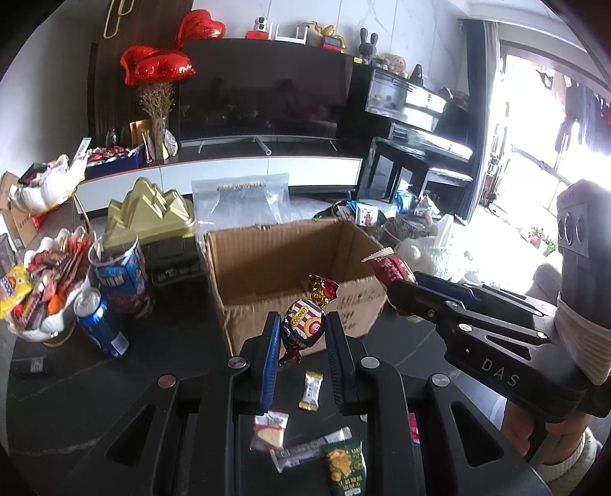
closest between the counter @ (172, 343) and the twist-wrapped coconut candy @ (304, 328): The twist-wrapped coconut candy.
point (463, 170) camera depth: 171.2 centimetres.
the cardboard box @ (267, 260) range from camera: 37.9 centimetres.
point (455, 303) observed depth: 11.0 centimetres.
